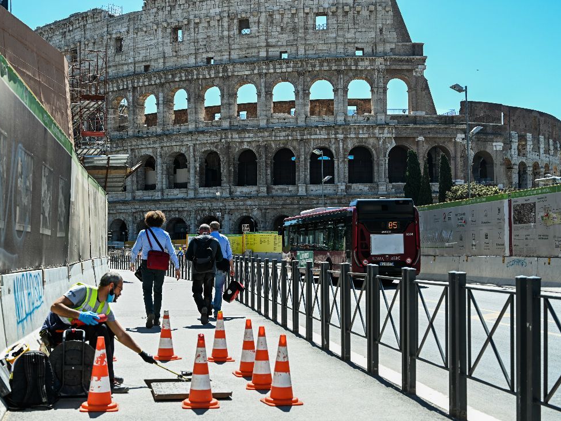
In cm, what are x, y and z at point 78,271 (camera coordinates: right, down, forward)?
(-445, 135, 1702)

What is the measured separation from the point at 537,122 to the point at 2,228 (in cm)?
7144

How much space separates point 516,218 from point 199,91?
139ft

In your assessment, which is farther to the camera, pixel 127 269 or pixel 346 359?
pixel 127 269

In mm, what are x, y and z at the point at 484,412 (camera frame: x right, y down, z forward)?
(1851, 1835, 7165)

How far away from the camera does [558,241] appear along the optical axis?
2501cm

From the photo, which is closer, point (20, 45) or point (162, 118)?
point (20, 45)

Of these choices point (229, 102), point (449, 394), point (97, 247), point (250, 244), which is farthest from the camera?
point (229, 102)

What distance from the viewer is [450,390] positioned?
6.73 metres

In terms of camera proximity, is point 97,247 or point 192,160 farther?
point 192,160

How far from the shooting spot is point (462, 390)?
6.58 metres

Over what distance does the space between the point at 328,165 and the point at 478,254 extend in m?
35.8

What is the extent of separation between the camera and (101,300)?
760 cm

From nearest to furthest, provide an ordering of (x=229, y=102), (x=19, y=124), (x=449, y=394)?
(x=449, y=394) → (x=19, y=124) → (x=229, y=102)

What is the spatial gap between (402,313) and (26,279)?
4.80 m

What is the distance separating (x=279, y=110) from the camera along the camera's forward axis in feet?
237

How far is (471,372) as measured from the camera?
21.2ft

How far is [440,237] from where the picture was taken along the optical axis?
34.8 meters

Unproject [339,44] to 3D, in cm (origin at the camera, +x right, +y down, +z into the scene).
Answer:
(482, -1361, 6430)

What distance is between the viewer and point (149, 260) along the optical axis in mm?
13336

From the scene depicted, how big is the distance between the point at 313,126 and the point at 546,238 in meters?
39.0

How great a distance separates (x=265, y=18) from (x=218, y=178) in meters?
14.5

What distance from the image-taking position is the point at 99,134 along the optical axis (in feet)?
163
